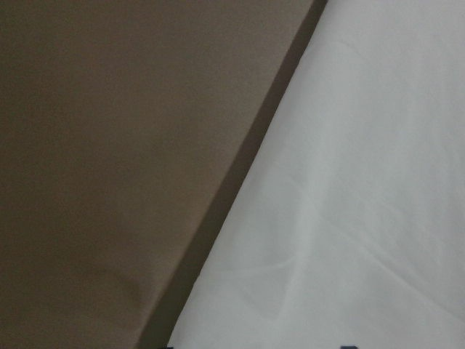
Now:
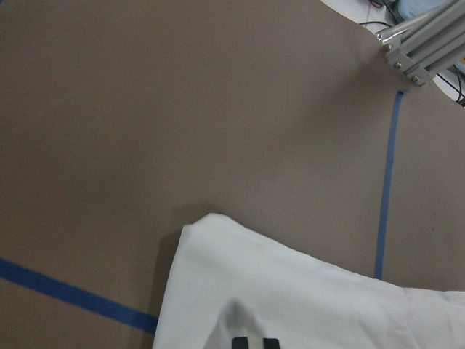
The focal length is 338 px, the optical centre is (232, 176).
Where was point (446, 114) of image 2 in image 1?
out of view
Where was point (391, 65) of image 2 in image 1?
out of view
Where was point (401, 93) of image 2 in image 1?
out of view
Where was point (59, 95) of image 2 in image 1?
out of view
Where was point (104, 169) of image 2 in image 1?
out of view
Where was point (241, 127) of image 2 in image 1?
out of view
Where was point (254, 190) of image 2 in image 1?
out of view
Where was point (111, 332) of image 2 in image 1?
out of view
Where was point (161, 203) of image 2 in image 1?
out of view
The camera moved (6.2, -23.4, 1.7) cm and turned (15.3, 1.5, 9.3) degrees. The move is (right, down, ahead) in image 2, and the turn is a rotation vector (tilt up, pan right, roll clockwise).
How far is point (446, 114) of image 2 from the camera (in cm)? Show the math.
Match in image 1: out of view, so can't triangulate
Depth by eye ≈ 47.0 cm
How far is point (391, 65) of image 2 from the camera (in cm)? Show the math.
Match in image 1: out of view, so can't triangulate
Depth by eye ≈ 44.0 cm
